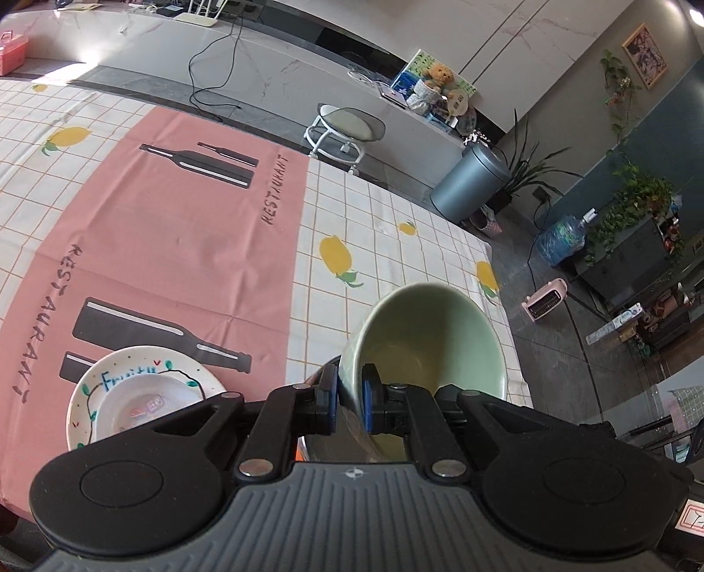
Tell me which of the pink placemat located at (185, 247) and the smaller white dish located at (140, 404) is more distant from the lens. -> The pink placemat, it's more distant.
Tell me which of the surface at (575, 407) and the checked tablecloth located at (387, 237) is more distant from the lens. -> The surface at (575, 407), it's more distant.
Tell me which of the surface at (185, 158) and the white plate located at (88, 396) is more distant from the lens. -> The surface at (185, 158), it's more distant.
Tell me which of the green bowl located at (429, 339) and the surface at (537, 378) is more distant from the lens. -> The surface at (537, 378), it's more distant.
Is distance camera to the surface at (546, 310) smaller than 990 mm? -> No
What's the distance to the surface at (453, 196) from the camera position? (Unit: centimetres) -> Its depth is about 150.2 cm.
